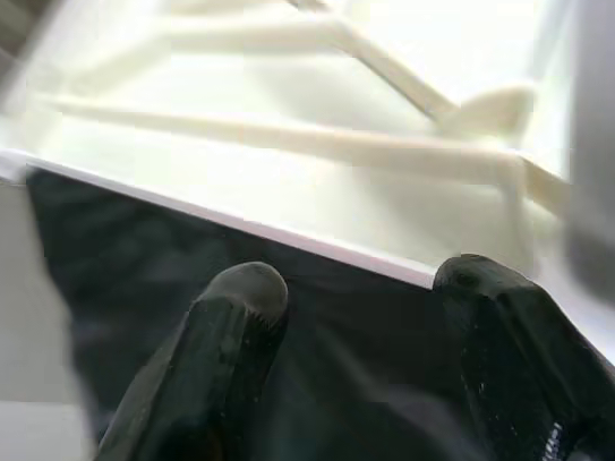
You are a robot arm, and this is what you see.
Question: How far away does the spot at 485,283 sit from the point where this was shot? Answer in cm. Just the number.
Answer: 7.6

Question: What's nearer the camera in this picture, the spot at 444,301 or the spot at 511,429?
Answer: spot at 511,429

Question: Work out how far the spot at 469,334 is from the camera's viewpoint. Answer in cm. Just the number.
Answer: 8.5

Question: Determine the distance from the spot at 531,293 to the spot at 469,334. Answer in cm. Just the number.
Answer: 1.8

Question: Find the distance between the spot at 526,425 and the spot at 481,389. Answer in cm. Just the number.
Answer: 1.6

